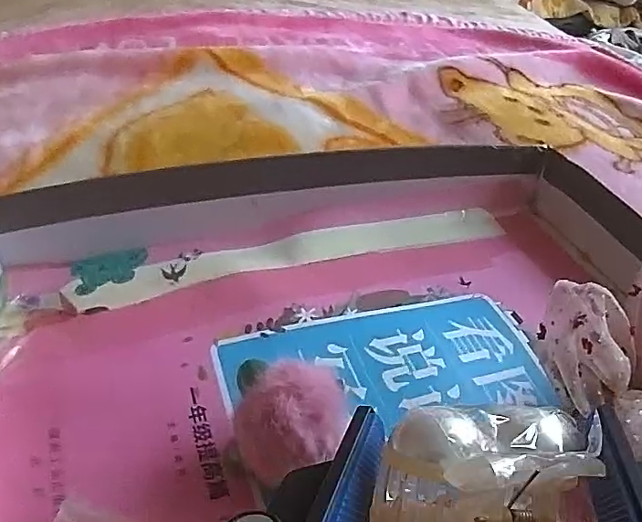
Q1. Give the range difference of the spot at (x=598, y=127) relative to the spot at (x=334, y=406). I need it in m. A rough figure will do.
A1. 0.29 m

Q2. Tell me the distance from the viewpoint to the spot at (x=564, y=63). I need it in m. A rough figure will do.
A2. 0.57 m

Q3. What's the camera's distance to the spot at (x=168, y=455) in m? A rough figure will do.
A3. 0.17 m

Q4. distance camera the spot at (x=302, y=410)
I need it in m. A rough figure will do.
A4. 0.15 m

Q5. what is distance of the spot at (x=339, y=403) to the camera
I need it in m. A rough figure will do.
A5. 0.16 m

Q6. In this picture, how far from the camera is the spot at (x=278, y=418) in m? A rough figure will do.
A6. 0.15 m

